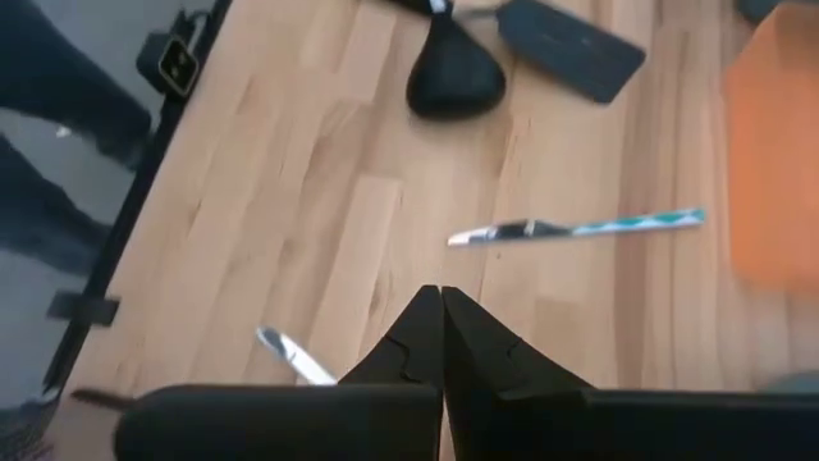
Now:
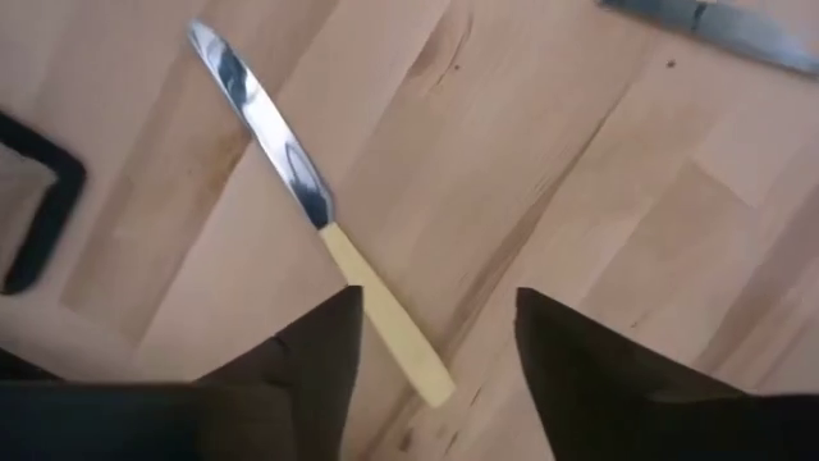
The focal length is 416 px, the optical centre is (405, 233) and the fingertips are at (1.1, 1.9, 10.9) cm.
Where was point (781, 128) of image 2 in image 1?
[575, 264]
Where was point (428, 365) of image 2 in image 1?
out of view
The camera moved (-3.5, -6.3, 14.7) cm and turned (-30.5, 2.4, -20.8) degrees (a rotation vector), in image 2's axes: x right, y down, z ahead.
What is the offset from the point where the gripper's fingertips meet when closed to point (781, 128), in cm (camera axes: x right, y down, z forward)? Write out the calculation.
Match in image 1: (575, 264)
Lens distortion: small
Corrected for the turn = (575, 264) rotated by (30.5, -2.4, 20.8) degrees = (584, 98)
Parallax in x = 584 − 781 = -197 px
Pixels from centre = 584 − 405 = 179 px
Depth = (focal length × move right − pixels from centre × move ahead) / parallax = (416 × (-3.5) − 179 × 14.7) / (-197) = (-1456 − 2631.3) / (-197) = -4087.3 / (-197) = 20.7 cm
Right of the camera ≈ 18.9 cm
Down from the camera ≈ -5.3 cm
From the fingertips = (right, down, depth) − fingertips = (18.9, -5.3, 20.7) − (1.1, 1.9, 10.9) = (17.8, -7.2, 9.8) cm
If I closed now, would that point be between the fingertips? no
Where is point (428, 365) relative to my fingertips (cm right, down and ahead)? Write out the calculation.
Match in image 1: out of view, so can't triangulate
Depth ≈ 21.4 cm
Right of the camera = (x − centre x) × depth / focal length = (428 − 405) × 21.4 / 416 = 1.2 cm
Down from the camera = (y − centre y) × depth / focal length = (365 − 233) × 21.4 / 416 = 6.8 cm
From the fingertips = (right, down, depth) − fingertips = (1.2, 6.8, 21.4) − (1.1, 1.9, 10.9) = (0.1, 4.9, 10.5) cm
If I closed now, would that point be between the fingertips? no
